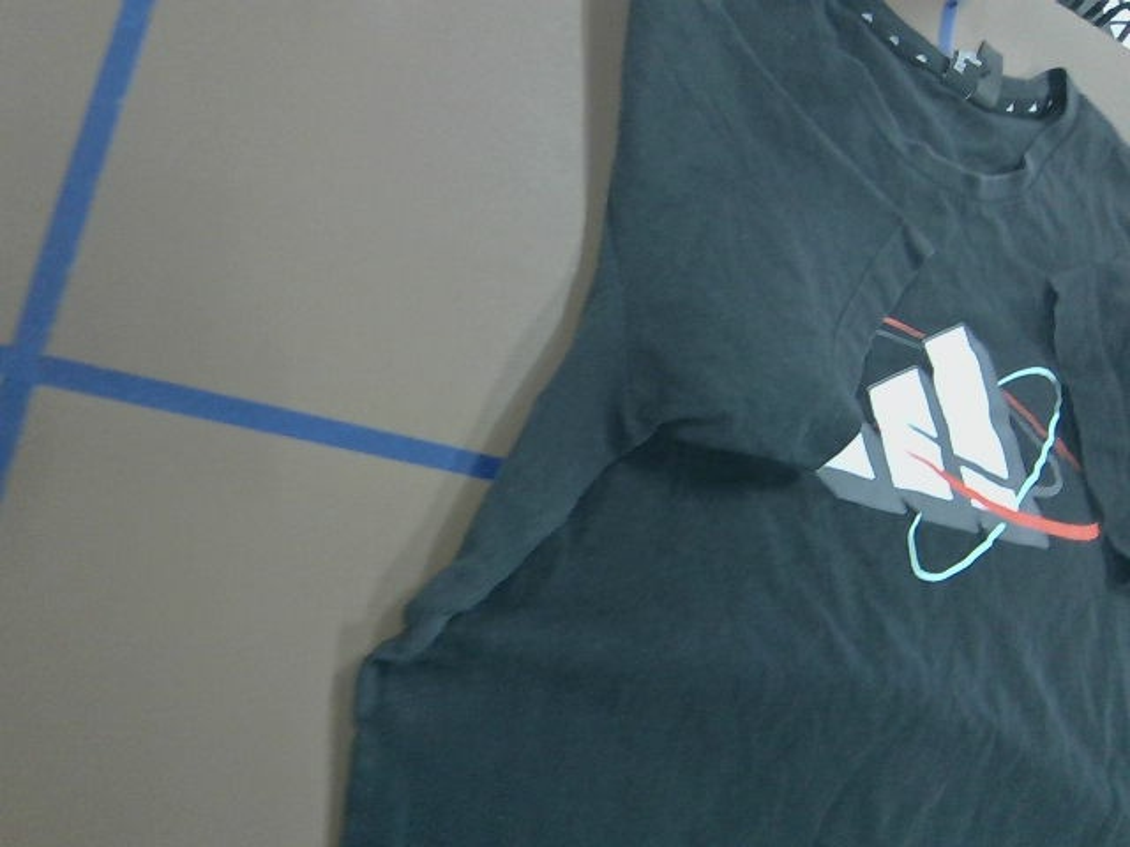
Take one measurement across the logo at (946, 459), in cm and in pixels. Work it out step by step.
Physical size ~ 12.5 cm
Opposite edges: (911, 327), (974, 562)
Apparent size = sqrt((974 - 911)**2 + (562 - 327)**2) = 243 px
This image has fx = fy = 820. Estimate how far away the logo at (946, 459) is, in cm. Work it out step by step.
Depth = focal length * physical size / apparent size = 820 * 12.5 / 243 = 42.2 cm
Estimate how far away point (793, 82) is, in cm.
42.6
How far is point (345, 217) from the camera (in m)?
0.315
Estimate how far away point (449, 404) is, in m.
0.319
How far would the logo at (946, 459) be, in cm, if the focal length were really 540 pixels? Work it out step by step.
Depth = focal length * physical size / apparent size = 540 * 12.5 / 243 = 27.8 cm
